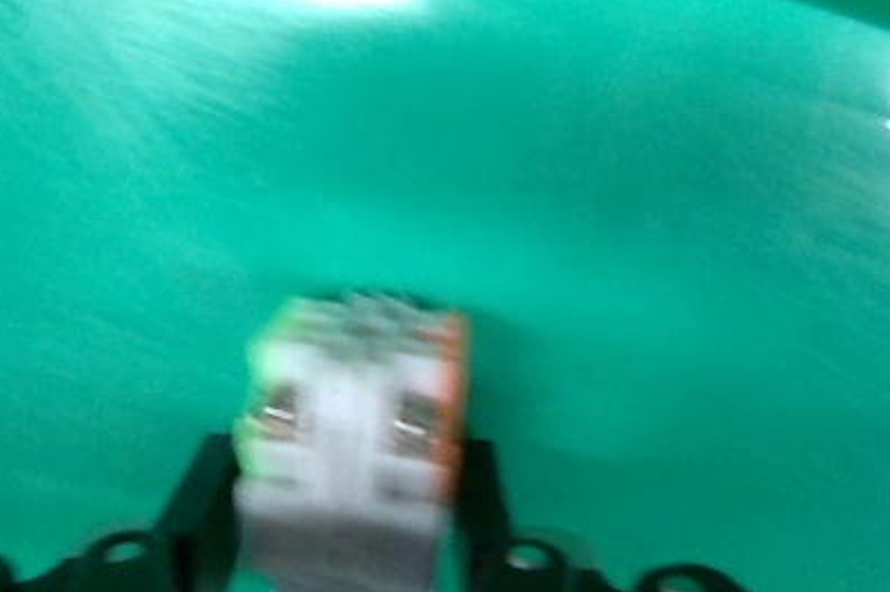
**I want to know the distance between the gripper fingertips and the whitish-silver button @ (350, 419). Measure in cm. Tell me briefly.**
approx 5 centimetres

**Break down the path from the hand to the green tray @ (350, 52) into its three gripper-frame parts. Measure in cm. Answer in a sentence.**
That's 0 centimetres right, 9 centimetres up and 1 centimetre back.

